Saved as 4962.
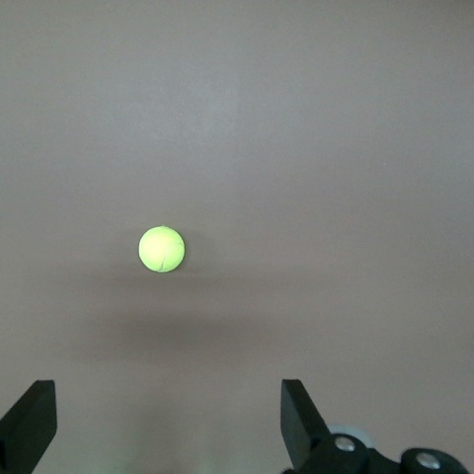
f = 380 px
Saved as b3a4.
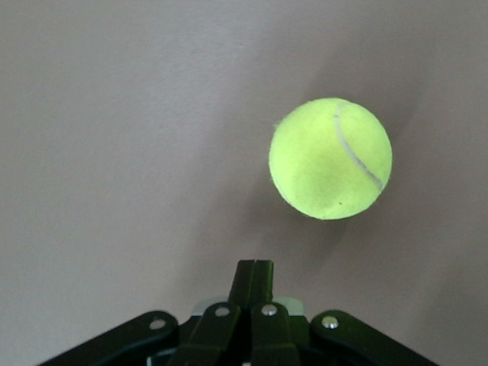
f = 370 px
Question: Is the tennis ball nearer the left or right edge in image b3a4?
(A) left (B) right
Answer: (B) right

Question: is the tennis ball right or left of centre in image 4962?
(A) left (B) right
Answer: (A) left

